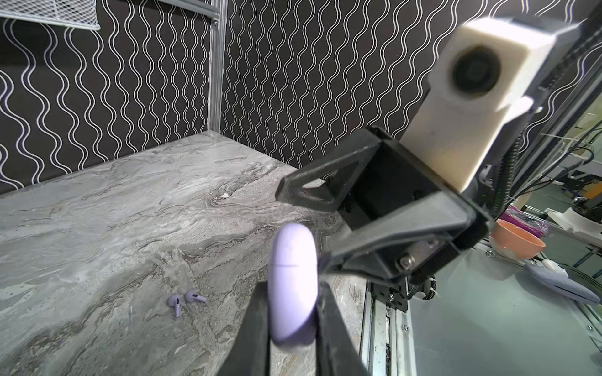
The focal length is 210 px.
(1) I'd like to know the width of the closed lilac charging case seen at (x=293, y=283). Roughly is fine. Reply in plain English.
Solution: My estimate is 0.02m.
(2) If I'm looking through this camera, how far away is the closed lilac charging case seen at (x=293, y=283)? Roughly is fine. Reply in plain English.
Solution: Approximately 0.08m.
